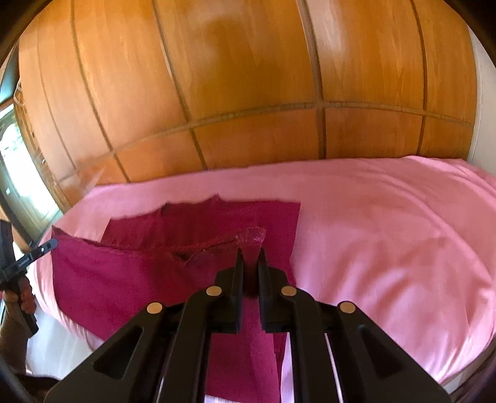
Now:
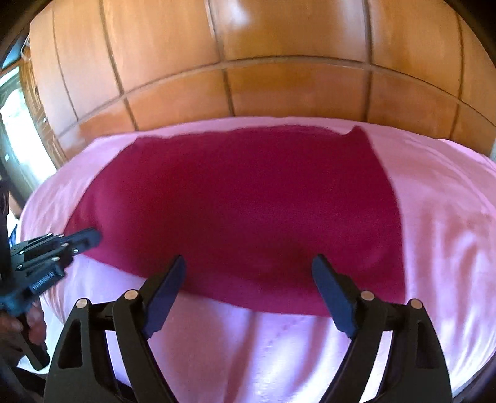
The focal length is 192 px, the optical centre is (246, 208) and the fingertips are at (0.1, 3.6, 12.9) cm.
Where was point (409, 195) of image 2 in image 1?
[334, 243]
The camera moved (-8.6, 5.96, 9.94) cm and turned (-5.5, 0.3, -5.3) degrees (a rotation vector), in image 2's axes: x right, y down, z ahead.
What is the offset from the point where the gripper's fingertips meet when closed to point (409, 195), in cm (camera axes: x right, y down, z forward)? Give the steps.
Same point in image 1: (334, 243)
Lens distortion: too large to triangulate
Estimated depth ≈ 18.2 cm
Right of the camera ≈ 21.2 cm
Down from the camera ≈ -1.7 cm
Offset = (right, down, depth) − fingertips = (21.2, -1.7, 18.2) − (0.1, 3.6, 12.9) = (21.1, -5.3, 5.3) cm
If I closed now, would that point be between the fingertips? no
